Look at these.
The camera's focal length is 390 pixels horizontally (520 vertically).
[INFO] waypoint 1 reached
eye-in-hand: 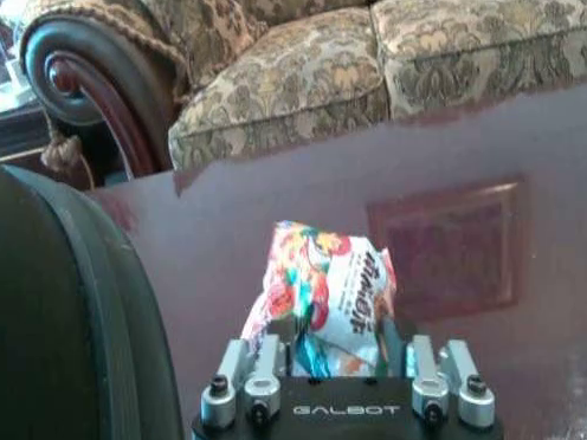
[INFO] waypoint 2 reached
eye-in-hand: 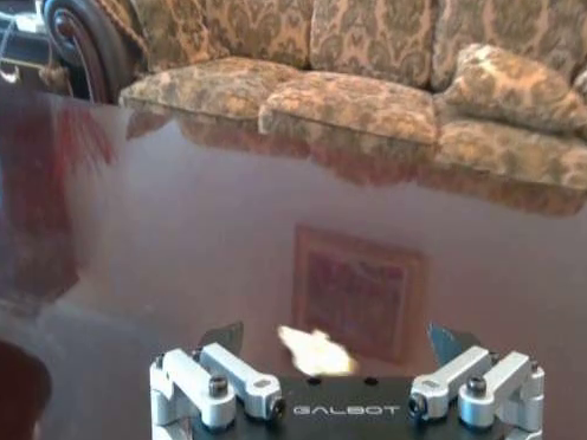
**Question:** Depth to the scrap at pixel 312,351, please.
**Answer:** 38.0 cm

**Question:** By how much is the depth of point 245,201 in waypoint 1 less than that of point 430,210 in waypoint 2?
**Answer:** 19.4 cm

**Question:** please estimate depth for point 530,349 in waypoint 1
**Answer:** 21.7 cm

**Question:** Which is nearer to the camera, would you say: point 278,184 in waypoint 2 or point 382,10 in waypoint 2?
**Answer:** Point 278,184 in waypoint 2

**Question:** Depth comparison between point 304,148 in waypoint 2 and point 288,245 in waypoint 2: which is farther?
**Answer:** Point 304,148 in waypoint 2

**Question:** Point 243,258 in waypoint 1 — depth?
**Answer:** 35.8 cm

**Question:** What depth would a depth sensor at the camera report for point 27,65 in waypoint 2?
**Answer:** 160.0 cm

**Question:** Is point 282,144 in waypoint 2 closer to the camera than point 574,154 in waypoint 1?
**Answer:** Nope

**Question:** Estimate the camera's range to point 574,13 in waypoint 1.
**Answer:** 71.2 cm

